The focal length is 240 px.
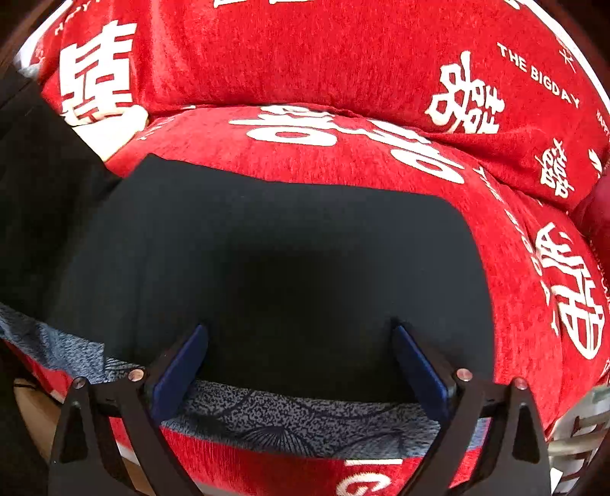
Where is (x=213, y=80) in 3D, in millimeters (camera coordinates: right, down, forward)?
(-162, -339, 327)

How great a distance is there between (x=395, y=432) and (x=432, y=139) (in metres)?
0.475

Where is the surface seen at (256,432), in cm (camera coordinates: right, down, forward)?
(-1.9, 7.4, 8.0)

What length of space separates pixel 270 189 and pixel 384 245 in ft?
0.280

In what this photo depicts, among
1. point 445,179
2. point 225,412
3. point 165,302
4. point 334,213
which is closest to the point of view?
point 225,412

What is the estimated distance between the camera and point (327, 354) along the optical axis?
0.102m

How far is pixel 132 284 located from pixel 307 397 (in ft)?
0.373

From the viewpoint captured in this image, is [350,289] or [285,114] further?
[285,114]

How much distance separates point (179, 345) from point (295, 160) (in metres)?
0.217

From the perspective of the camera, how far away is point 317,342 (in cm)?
10.5

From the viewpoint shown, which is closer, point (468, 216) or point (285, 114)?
point (468, 216)

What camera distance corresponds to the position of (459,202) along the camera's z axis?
0.783 ft

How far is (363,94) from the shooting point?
12.98 inches

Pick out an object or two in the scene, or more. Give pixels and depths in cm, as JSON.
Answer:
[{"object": "grey patterned waistband", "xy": [305, 424], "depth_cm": 8.3}]

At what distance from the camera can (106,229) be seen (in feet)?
0.426

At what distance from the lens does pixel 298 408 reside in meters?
0.088

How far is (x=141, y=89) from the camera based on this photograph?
0.332 meters

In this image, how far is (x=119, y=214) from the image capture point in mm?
138
